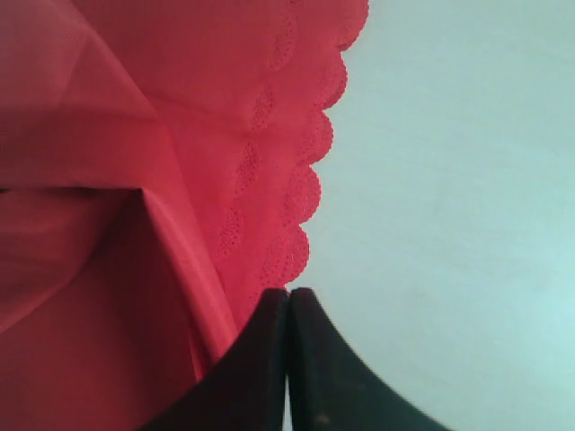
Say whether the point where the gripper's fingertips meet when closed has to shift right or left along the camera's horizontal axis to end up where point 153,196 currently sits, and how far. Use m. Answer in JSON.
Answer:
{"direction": "left", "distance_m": 0.075}

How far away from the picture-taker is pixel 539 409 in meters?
0.28

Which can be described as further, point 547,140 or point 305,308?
point 547,140

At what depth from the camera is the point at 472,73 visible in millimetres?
282

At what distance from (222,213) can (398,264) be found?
111mm

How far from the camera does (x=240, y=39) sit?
0.843ft

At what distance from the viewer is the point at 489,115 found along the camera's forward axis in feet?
0.92

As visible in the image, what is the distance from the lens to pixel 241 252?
0.832 ft

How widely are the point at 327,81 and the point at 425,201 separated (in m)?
0.10

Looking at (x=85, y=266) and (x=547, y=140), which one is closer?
(x=85, y=266)

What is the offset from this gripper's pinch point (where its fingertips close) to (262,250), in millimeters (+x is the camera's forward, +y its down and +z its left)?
(135, -4, 15)

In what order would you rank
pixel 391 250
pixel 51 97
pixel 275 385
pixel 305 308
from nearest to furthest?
1. pixel 275 385
2. pixel 305 308
3. pixel 51 97
4. pixel 391 250

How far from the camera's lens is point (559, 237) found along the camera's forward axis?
0.28 meters

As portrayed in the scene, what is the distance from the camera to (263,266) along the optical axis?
25.4cm

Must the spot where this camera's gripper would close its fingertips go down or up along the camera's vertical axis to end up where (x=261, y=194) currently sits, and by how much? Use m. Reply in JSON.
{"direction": "up", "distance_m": 0.036}

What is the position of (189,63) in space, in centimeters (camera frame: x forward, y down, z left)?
(25.4, -7.7, 5.5)

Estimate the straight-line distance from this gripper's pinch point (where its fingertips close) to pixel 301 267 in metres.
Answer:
0.14

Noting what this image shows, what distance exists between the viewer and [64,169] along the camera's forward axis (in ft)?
0.79

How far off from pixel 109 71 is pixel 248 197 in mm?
104

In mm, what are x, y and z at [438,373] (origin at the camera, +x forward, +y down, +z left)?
(269, 105, -93)

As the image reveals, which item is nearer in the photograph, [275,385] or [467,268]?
[275,385]

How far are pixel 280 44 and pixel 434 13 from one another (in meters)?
0.10

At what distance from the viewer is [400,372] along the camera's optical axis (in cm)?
26.6

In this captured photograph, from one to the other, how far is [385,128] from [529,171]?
0.10 meters

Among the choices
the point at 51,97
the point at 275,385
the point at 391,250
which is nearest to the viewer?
the point at 275,385

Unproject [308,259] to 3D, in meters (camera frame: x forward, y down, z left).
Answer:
(0.261, 0.036, -0.014)

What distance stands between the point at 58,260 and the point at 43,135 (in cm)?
6.9
